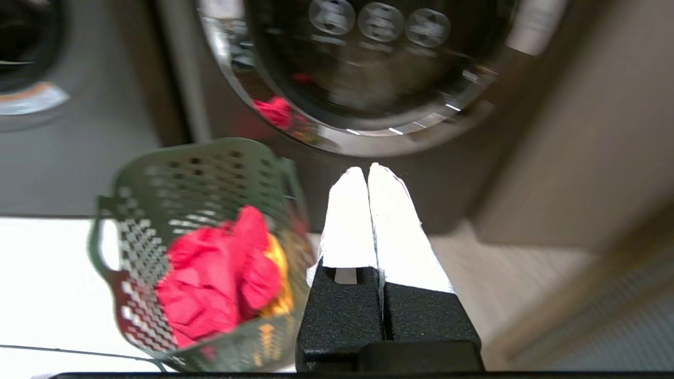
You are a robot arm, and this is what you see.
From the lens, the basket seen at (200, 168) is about 0.68 metres away.
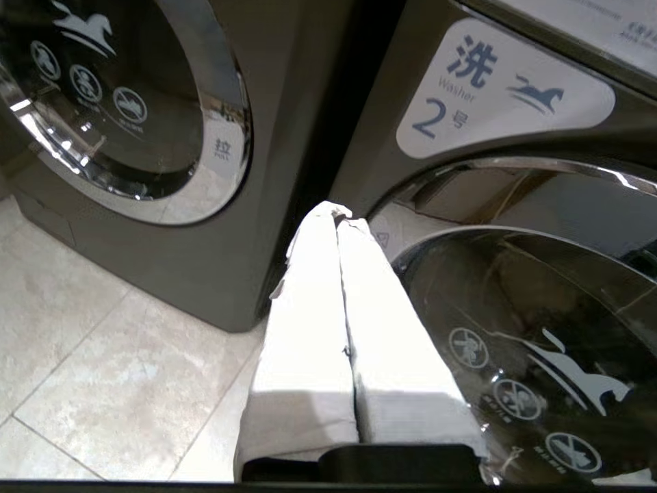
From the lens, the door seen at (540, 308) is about 0.59 metres away.
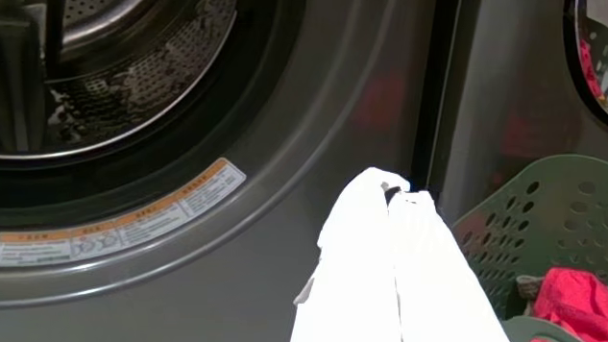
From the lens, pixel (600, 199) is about 0.72 metres away.
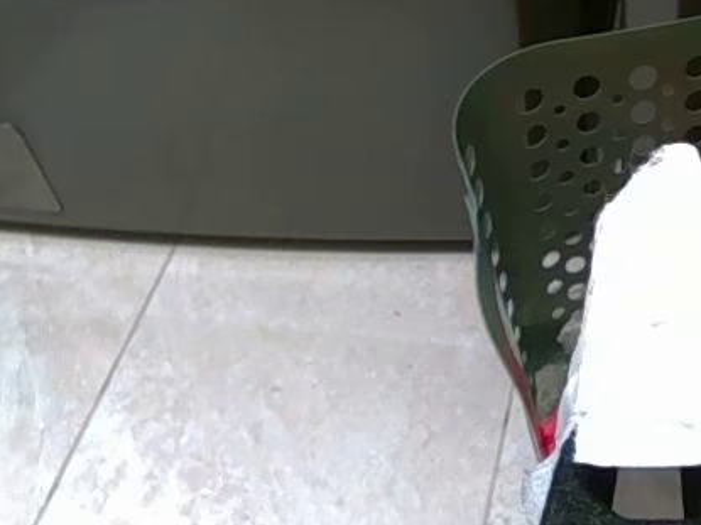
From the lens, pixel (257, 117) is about 0.89 metres away.
